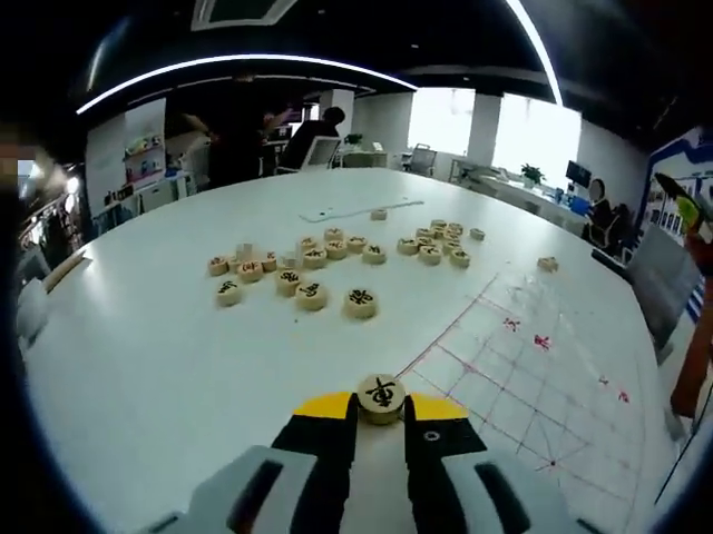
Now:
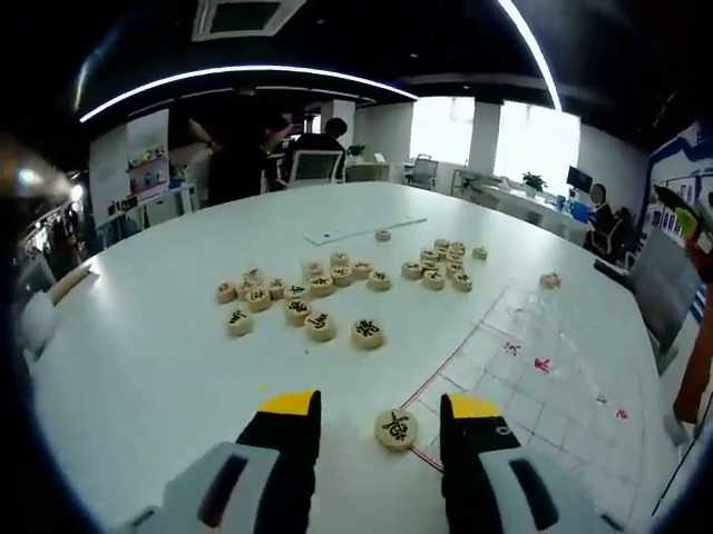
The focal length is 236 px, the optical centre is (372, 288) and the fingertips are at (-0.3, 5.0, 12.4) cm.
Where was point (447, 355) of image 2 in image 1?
[443, 327]
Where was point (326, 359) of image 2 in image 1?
[317, 328]
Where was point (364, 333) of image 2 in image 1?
[358, 301]
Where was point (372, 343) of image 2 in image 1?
[365, 312]
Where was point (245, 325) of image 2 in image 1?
[235, 295]
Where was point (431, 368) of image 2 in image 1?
[428, 339]
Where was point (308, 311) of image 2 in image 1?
[299, 281]
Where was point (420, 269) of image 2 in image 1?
[416, 245]
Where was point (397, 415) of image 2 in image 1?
[382, 381]
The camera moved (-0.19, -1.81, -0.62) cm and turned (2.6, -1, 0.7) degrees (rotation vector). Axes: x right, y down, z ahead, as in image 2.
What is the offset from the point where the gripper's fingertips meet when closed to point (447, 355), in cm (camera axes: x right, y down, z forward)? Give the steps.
Match in image 1: (443, 327)
Lens distortion: too large to triangulate
Depth by eye ≈ 19.0 cm
Right of the camera ≈ 6.4 cm
Down from the camera ≈ 5.7 cm
From the fingertips = (right, down, depth) - fingertips = (6.4, 5.7, 19.0) - (-0.3, 5.0, 12.4) = (6.7, 0.7, 6.6) cm
Between the fingers? no
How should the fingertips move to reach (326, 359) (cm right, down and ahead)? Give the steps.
Match in image 1: (317, 328)
Lens distortion: too large to triangulate
Depth by eye ≈ 17.9 cm
Right of the camera ≈ -3.6 cm
Down from the camera ≈ 5.7 cm
From the fingertips = (right, down, depth) - fingertips = (-3.6, 5.7, 17.9) - (-0.3, 5.0, 12.4) = (-3.3, 0.7, 5.5) cm
Between the fingers? no
